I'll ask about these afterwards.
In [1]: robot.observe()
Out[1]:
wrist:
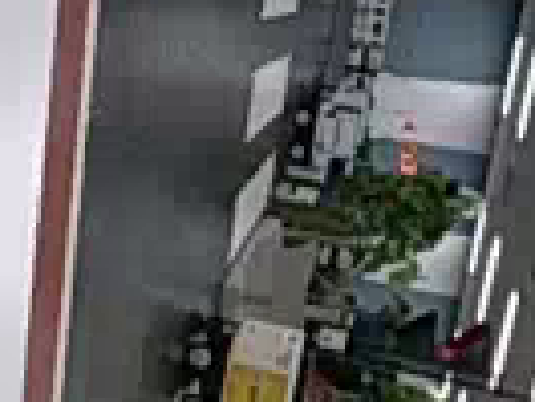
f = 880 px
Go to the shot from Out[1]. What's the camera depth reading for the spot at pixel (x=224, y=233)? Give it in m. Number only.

6.5

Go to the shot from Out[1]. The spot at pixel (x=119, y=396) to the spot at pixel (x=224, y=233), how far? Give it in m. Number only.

2.4

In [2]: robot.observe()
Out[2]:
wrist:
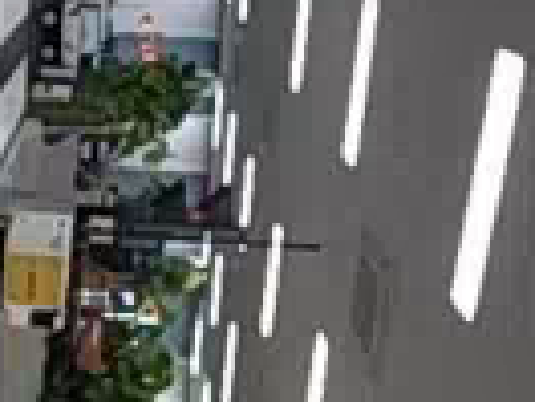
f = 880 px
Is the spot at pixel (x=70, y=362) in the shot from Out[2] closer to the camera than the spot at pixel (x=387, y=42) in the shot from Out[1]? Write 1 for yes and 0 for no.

1

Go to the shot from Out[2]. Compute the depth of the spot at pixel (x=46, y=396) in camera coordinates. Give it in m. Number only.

10.6

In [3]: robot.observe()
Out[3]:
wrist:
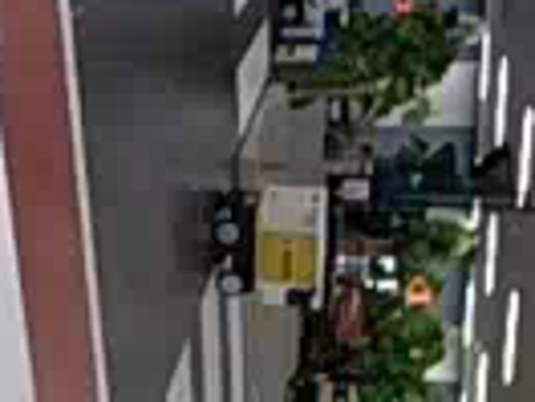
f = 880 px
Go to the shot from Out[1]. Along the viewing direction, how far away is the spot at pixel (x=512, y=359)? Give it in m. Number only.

10.7

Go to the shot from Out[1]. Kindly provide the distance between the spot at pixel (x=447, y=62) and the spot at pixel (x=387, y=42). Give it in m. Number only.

1.0

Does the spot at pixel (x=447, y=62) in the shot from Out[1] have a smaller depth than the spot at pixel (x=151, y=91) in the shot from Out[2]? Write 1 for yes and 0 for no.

0

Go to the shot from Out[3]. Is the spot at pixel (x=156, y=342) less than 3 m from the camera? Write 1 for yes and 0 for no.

0

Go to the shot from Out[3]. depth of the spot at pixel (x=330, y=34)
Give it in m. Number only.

9.3

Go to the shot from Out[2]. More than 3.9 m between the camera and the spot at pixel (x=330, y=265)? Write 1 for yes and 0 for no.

1

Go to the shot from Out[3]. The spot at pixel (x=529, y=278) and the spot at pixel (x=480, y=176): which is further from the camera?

spot at pixel (x=529, y=278)

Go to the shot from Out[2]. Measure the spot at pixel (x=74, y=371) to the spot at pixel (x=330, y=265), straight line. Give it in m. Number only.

5.2

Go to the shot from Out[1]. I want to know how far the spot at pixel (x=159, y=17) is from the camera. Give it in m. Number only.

3.8

